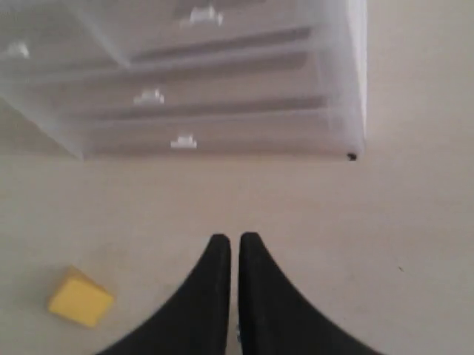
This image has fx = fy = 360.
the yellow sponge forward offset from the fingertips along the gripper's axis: 16.6 centimeters
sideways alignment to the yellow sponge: Left by 13.7 centimeters
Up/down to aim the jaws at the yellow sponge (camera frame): Down
